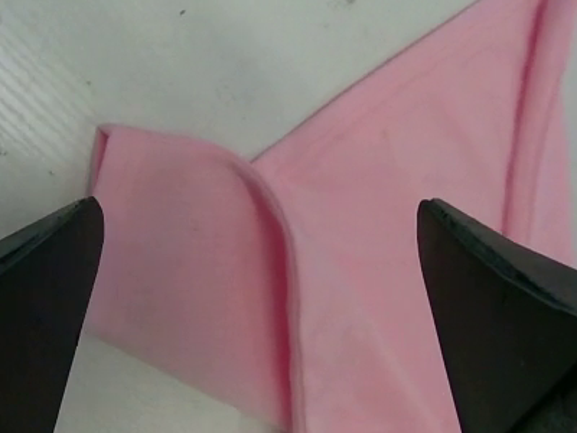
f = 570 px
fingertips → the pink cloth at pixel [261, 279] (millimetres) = 121
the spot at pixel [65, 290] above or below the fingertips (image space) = below
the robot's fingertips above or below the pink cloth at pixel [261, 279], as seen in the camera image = above
